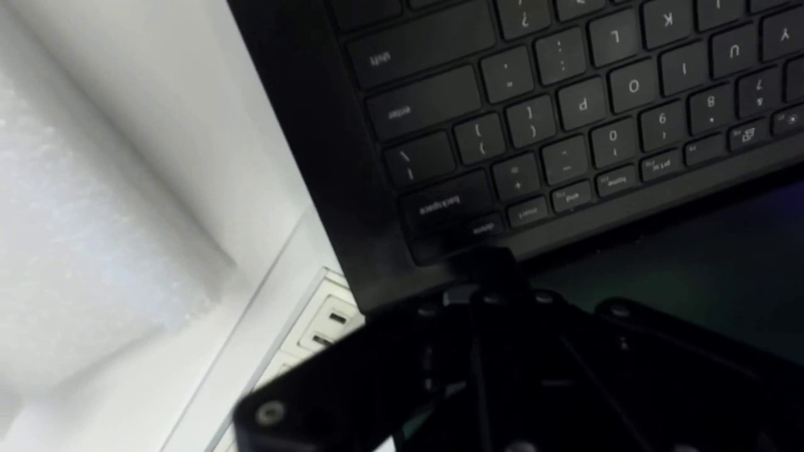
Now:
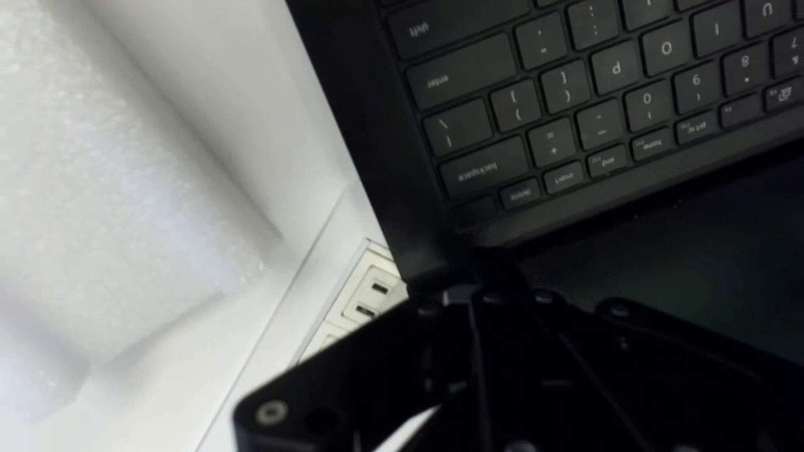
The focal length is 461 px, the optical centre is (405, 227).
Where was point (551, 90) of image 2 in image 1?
[517, 125]
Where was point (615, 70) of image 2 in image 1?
[582, 107]
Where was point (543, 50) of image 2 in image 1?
[509, 84]
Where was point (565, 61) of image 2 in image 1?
[531, 96]
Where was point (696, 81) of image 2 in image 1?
[662, 120]
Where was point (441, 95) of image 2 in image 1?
[402, 126]
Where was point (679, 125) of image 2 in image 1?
[644, 163]
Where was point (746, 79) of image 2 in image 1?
[711, 119]
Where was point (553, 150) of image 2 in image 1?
[517, 185]
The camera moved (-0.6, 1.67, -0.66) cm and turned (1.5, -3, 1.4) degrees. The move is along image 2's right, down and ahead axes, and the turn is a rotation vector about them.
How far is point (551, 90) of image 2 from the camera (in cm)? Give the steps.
Match in image 1: (517, 125)
Lens distortion: small
With the camera's turn undone = (517, 125) rotated by (-1.5, 3, -1.4) degrees = (540, 133)
Disparity in y = 133 - 90 = 43 px
Pixels from centre = 133 - 227 = -94 px
Depth = (focal length * move down - pixels from centre * move ahead) / disparity = (461 * 1.67 - (-94) * (-0.66)) / 43 = (769.87 - 62.04) / 43 = 707.83 / 43 = 16.5 cm
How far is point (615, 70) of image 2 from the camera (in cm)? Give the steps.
Match in image 1: (582, 107)
Lens distortion: small
With the camera's turn undone = (582, 107) rotated by (-1.5, 3, -1.4) degrees = (606, 113)
Disparity in y = 113 - 70 = 43 px
Pixels from centre = 113 - 227 = -114 px
Depth = (focal length * move down - pixels from centre * move ahead) / disparity = (461 * 1.67 - (-114) * (-0.66)) / 43 = (769.87 - 75.24) / 43 = 694.63 / 43 = 16.2 cm
